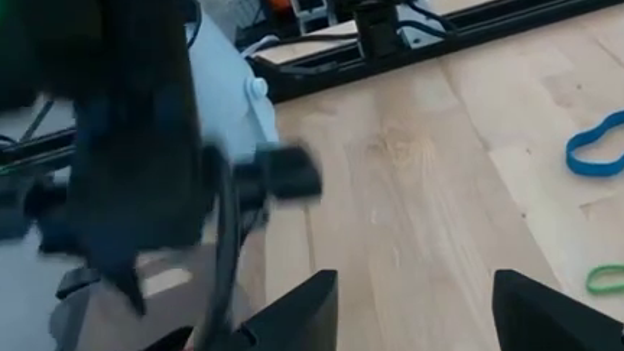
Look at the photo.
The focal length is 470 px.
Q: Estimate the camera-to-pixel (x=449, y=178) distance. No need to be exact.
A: ~44cm.
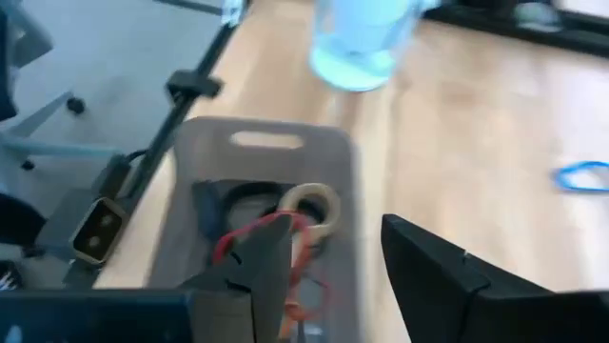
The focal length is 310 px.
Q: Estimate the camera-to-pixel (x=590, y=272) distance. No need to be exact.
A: ~29cm.
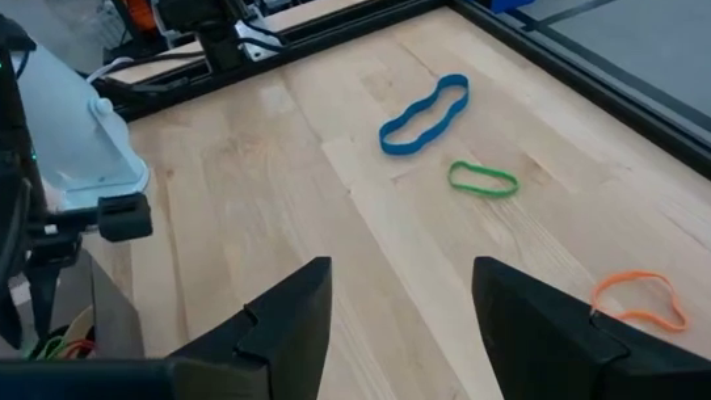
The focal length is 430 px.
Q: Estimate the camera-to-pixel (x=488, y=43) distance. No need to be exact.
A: ~60cm.
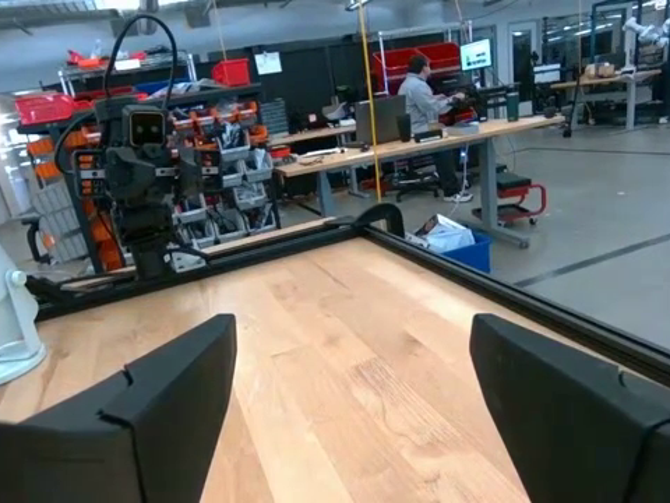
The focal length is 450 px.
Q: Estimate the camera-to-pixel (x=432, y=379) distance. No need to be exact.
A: ~40cm.
